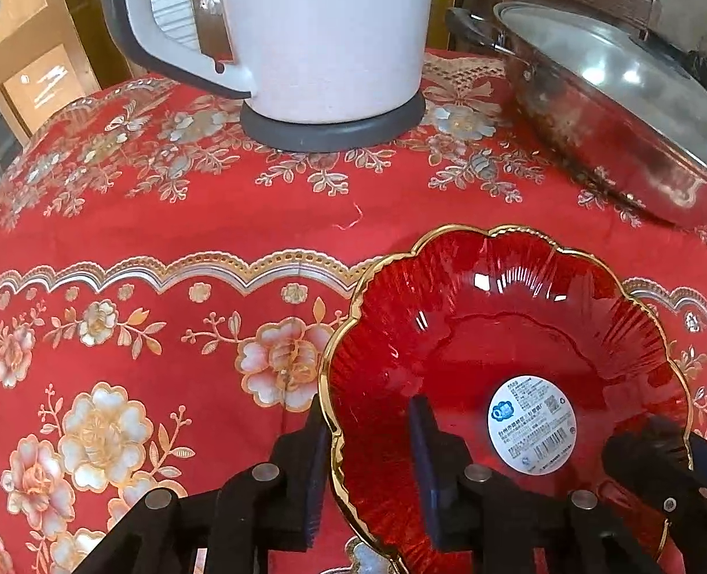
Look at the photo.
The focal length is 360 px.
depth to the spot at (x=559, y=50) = 22.6 centimeters
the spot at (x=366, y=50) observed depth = 17.0 centimeters
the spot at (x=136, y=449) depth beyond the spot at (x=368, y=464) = 2.2 centimeters
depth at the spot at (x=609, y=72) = 22.7 centimeters
